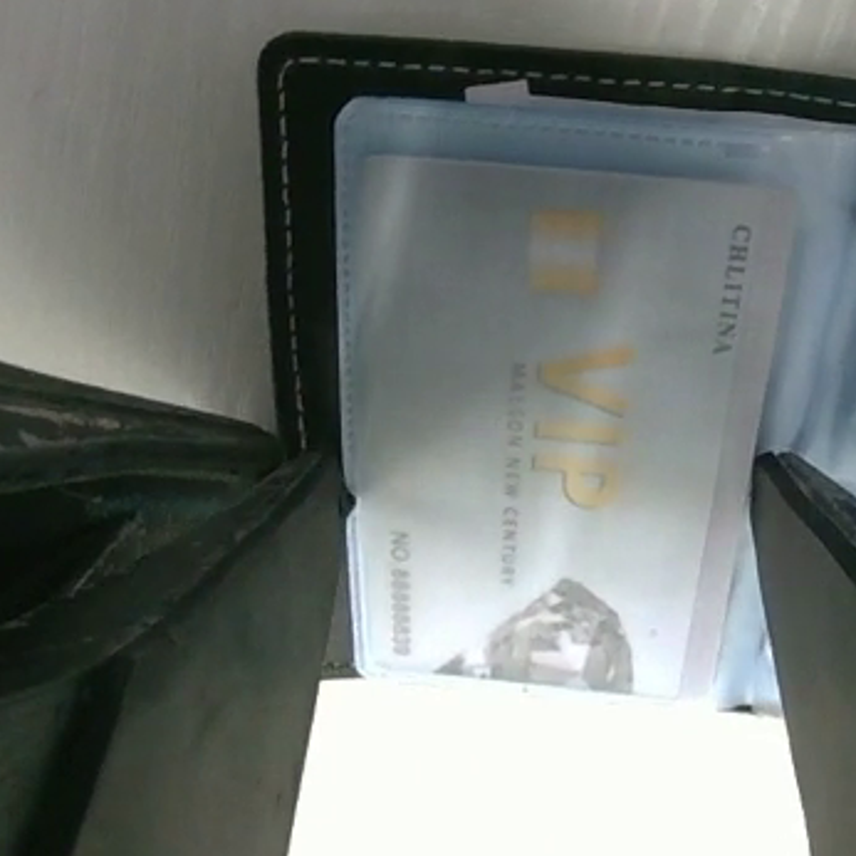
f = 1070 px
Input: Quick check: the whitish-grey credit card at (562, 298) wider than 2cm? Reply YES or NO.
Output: YES.
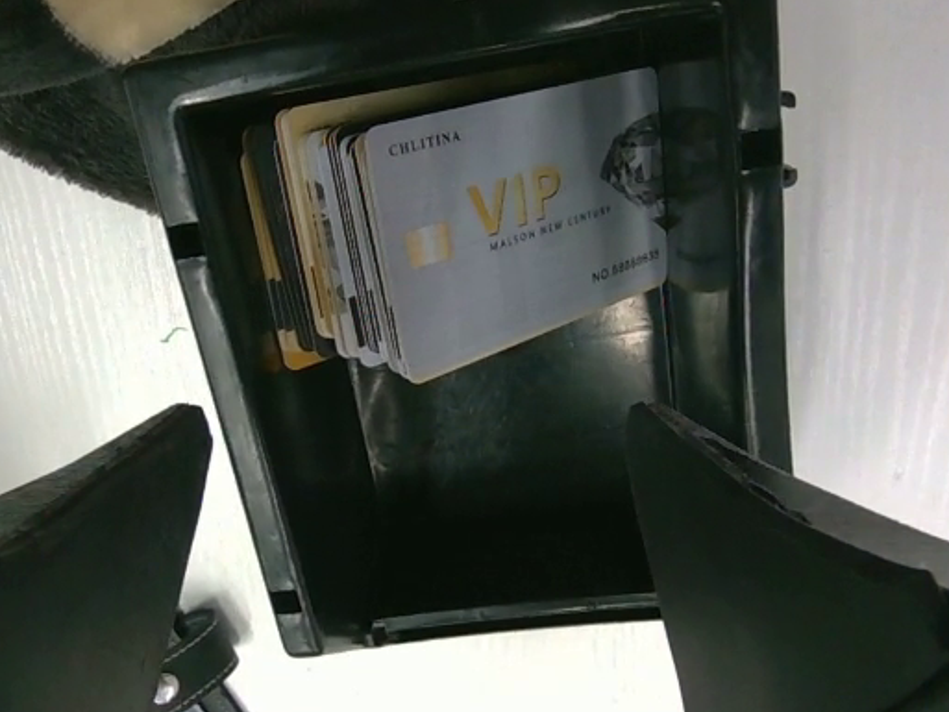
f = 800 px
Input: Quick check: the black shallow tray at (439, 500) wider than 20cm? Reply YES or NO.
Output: NO.
